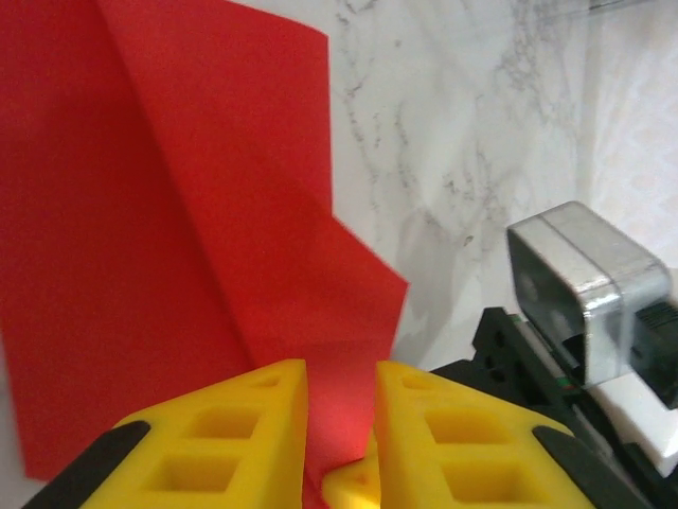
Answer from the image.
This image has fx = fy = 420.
Input: The spot at <583, 397>: less than 10 cm from camera? (yes/no)
Output: no
Input: Which is closer to where the photo was taken from, the spot at <581, 425> or the spot at <76, 262>?
Output: spot at <76, 262>
Input: what depth is the spot at <138, 244> at
Answer in cm. Number only.
Output: 9.1
Input: What is the Euclidean distance between the spot at <46, 345> and the spot at <581, 425>? Answer in cm. Number only.
Output: 15.4
Input: Find the depth of the spot at <46, 345>. Answer in cm. Number only.
Output: 7.9
Input: What's the distance to the spot at <160, 126> from the camera position? Answer in cm. Number only.
Output: 9.2
